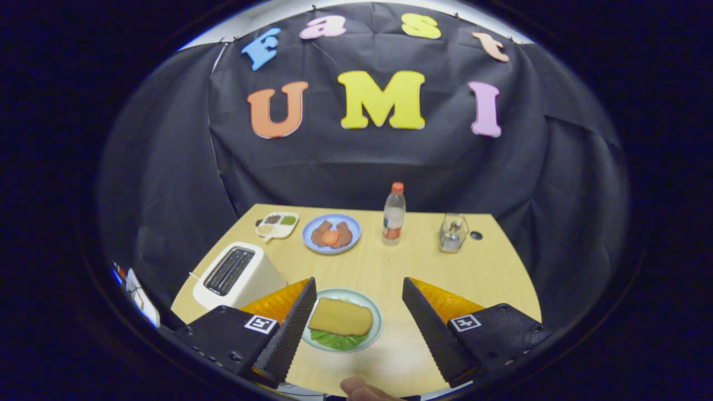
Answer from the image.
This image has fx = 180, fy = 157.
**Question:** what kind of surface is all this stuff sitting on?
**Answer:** it's a light wood-look table with dark cloth hung behind it.

**Question:** The spot at (374, 312) — depth?
**Answer:** Approx. 341 mm

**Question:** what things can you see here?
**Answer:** toaster, two plates of food, a bottle, a glass container, a small sectioned dish, colorful letters

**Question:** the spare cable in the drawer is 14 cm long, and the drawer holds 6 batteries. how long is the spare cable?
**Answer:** the spare cable is 14 cm long.

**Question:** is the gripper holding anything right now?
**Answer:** no, its jaws are open and there's nothing between them being gripped.

